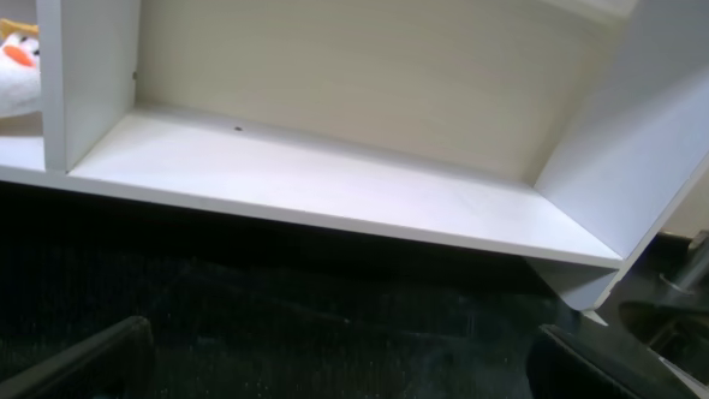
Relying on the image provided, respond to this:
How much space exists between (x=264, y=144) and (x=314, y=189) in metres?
0.10

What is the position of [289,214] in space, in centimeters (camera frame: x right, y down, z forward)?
(-5.1, 1.2, 30.3)

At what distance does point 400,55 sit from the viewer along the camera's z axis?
19.01 inches

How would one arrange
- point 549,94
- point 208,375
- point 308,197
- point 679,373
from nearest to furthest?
point 208,375 < point 308,197 < point 679,373 < point 549,94

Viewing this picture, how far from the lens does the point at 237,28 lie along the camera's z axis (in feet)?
1.42

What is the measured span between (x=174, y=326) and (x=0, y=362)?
0.317 feet

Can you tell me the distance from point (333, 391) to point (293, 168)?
0.648 feet

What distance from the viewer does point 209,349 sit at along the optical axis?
0.890 feet

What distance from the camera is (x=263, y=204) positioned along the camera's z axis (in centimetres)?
29.5

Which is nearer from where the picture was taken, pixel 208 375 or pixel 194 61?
pixel 208 375

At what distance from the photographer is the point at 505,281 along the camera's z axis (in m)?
0.46

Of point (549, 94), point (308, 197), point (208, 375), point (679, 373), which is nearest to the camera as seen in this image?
point (208, 375)

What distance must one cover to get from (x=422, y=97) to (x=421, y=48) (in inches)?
2.42

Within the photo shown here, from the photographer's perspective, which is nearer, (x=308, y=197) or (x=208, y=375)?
(x=208, y=375)

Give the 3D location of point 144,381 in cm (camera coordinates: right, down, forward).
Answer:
(-5.0, 4.4, 9.1)

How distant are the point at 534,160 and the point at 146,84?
535 millimetres

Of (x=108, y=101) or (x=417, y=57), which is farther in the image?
(x=417, y=57)

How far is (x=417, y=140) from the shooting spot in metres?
0.55

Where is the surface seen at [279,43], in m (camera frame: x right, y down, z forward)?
(-0.086, -0.178, 0.450)

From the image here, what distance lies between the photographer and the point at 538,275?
0.50m

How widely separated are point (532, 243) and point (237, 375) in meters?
0.29

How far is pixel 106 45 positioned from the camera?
30.3 cm

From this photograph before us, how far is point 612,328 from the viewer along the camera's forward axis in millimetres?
448
